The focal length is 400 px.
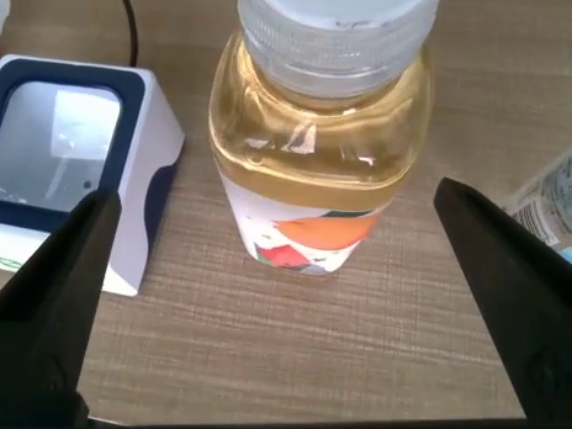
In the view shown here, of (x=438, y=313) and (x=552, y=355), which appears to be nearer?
(x=552, y=355)

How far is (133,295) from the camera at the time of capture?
0.217 meters

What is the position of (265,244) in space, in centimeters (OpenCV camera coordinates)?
(-0.9, 1.3, 16.9)

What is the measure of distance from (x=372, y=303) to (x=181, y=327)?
106 mm

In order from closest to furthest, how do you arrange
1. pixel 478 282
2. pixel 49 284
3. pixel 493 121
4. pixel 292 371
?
pixel 49 284
pixel 478 282
pixel 292 371
pixel 493 121

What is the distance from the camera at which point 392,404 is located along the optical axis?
0.207m

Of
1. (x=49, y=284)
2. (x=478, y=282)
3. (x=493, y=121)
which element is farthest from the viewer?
(x=493, y=121)

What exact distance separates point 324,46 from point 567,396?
0.250 feet

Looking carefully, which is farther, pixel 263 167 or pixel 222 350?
pixel 222 350

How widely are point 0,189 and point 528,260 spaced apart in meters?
0.219

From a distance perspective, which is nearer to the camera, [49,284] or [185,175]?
[49,284]

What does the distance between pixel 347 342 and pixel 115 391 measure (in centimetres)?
12.7

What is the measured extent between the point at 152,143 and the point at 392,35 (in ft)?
0.543

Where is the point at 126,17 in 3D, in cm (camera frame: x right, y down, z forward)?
(-12.6, -15.5, 30.4)

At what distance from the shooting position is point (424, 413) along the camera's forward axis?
207mm

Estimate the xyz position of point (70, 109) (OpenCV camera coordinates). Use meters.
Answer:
(-0.112, -0.055, 0.199)

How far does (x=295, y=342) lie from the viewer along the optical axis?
0.716ft

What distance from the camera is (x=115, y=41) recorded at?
0.293m

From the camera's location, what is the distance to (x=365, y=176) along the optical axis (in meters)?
0.105

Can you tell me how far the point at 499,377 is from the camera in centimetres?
21.4

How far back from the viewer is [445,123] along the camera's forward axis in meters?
0.272

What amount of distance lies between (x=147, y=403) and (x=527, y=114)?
29.0cm

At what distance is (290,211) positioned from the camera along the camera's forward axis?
121mm
